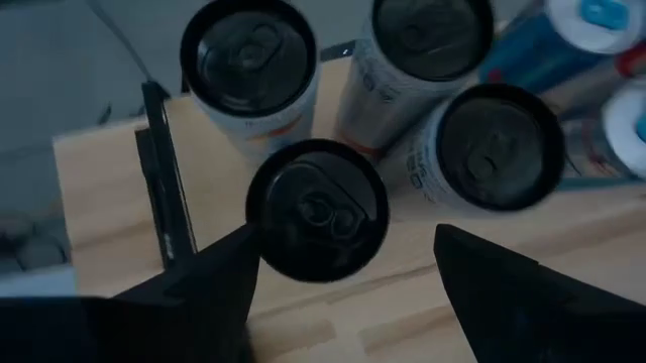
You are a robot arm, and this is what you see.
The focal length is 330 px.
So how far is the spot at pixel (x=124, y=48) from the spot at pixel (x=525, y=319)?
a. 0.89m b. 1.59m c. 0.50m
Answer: b
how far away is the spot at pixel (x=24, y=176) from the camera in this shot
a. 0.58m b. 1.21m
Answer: b
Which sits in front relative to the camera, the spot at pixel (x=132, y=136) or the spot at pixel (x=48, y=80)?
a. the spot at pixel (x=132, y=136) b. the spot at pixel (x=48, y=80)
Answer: a
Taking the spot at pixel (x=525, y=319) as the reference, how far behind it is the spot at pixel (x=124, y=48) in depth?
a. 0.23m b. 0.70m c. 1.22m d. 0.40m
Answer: c
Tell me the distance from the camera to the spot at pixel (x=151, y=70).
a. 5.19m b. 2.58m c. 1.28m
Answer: c
